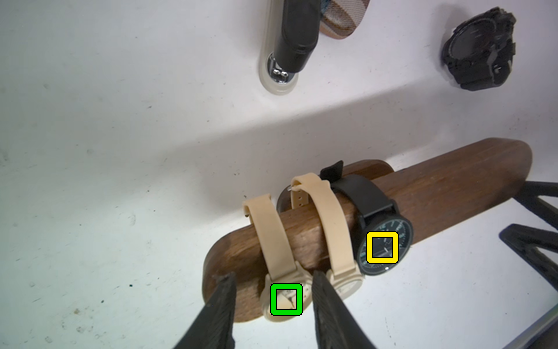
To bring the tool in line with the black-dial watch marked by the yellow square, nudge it right.
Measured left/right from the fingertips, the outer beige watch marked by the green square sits 0.6 cm right.
